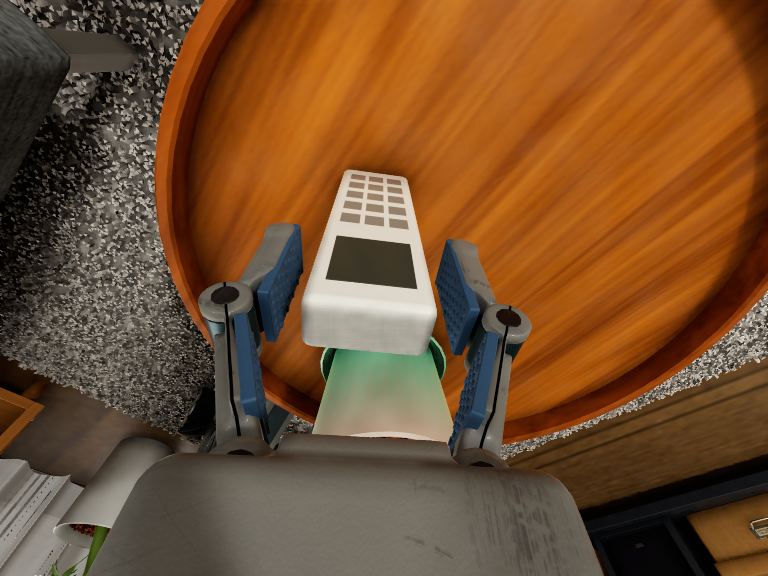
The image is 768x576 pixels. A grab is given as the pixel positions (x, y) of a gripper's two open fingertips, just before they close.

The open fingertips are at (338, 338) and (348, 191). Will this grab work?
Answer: Yes

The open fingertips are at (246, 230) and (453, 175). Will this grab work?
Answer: No

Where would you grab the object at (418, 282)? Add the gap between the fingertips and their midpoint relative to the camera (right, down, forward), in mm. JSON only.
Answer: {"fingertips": [[289, 284], [452, 280]], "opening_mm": 65, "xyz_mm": [-5, -2, 131]}

